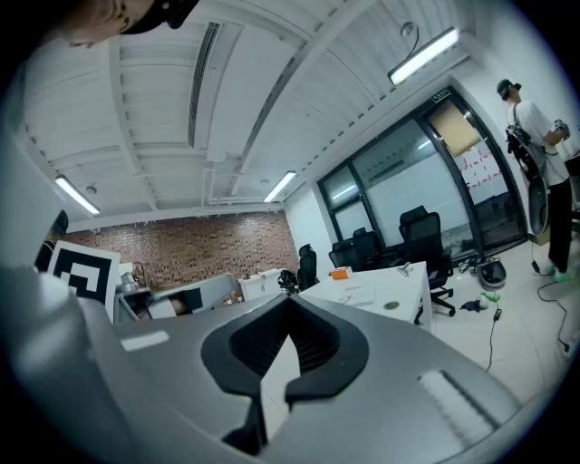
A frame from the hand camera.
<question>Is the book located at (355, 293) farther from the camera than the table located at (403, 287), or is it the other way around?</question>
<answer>book</answer>
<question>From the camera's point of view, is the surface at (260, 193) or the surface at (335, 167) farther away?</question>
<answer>surface at (260, 193)</answer>
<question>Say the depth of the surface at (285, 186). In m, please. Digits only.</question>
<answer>3.79</answer>
